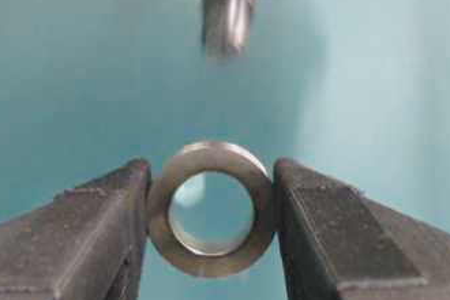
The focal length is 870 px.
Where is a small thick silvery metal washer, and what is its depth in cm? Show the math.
Pixel: (199, 257)
Edges: (211, 141), (211, 277)
Apparent size = 277 - 141 = 136 px
Actual size ~ 2.4 cm
Distance = focal length * actual size / apparent size = 870 * 2.4 / 136 = 15.4 cm
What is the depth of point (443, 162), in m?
0.24
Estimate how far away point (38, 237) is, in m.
0.10
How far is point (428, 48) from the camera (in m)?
0.25
